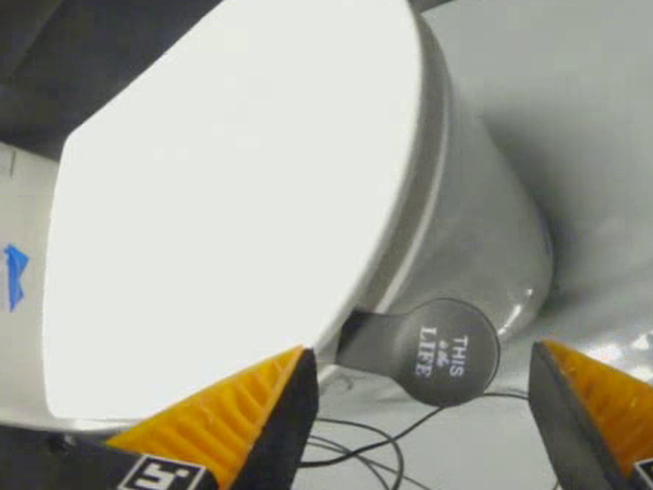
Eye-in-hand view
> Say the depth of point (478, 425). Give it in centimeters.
The depth is 51.9 centimeters.
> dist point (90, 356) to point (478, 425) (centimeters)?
~43.1 centimeters
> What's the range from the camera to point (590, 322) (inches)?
The camera is 17.9 inches from point (590, 322).
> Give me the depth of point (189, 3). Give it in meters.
0.823 meters.
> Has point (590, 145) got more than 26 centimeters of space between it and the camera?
yes
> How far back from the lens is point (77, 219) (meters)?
Roughly 0.423 meters from the viewpoint.
